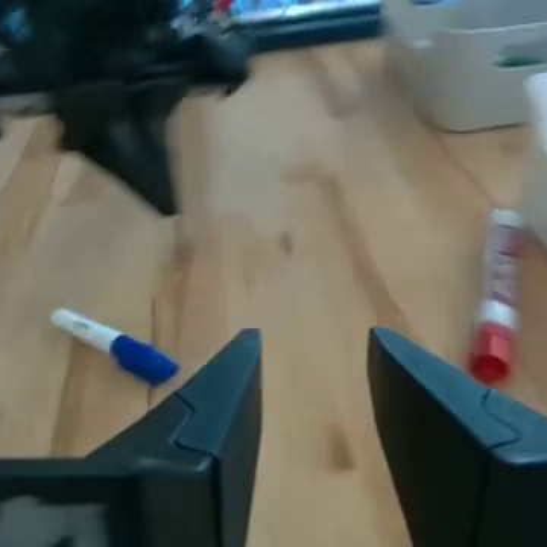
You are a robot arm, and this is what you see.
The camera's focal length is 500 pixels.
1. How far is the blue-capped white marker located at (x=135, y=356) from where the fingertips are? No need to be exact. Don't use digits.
sixteen centimetres
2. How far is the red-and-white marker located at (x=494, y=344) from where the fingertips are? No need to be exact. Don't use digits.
fifteen centimetres
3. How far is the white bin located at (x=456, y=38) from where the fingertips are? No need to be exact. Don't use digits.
thirty-three centimetres
